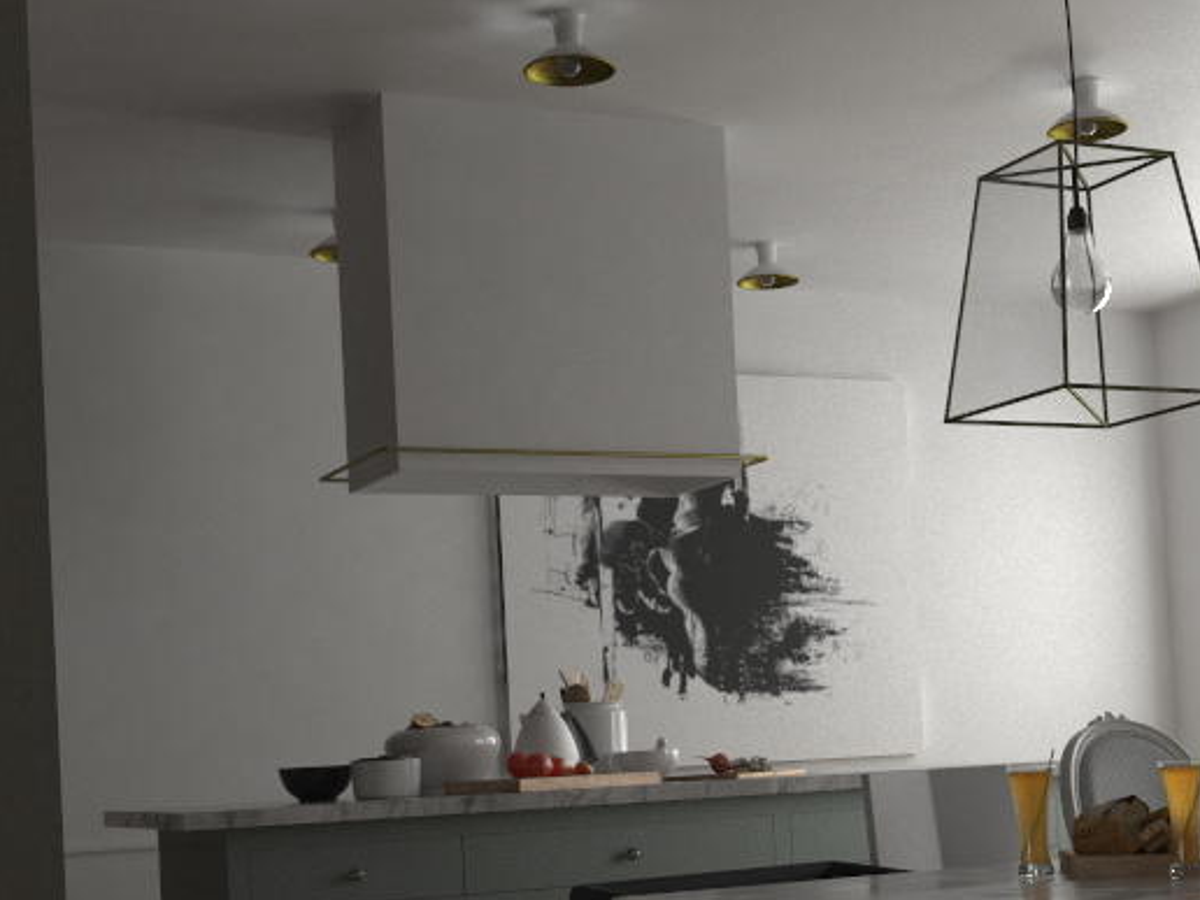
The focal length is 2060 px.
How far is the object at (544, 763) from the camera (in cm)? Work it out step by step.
Edges: (506, 764), (593, 764)
Real size: about 19.9 cm
Size in the image = 593 - 506 = 87 px
Distance = focal length * real size / size in the image = 2060 * 19.9 / 87 = 471.2 cm
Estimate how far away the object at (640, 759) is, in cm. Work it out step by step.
Edges: (611, 773), (675, 750)
Real size: about 17.1 cm
Size in the image = sqrt((675 - 611)^2 + (773 - 750)^2) = 68 px
Distance = focal length * real size / size in the image = 2060 * 17.1 / 68 = 518.0 cm
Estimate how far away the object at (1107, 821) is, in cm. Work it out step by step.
Edges: (1073, 824), (1149, 824)
Real size: about 11.3 cm
Size in the image = 1149 - 1073 = 76 px
Distance = focal length * real size / size in the image = 2060 * 11.3 / 76 = 306.3 cm
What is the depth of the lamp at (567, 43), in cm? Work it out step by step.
Edges: (523, 70), (615, 70)
Real size: about 19.6 cm
Size in the image = 615 - 523 = 92 px
Distance = focal length * real size / size in the image = 2060 * 19.6 / 92 = 438.9 cm
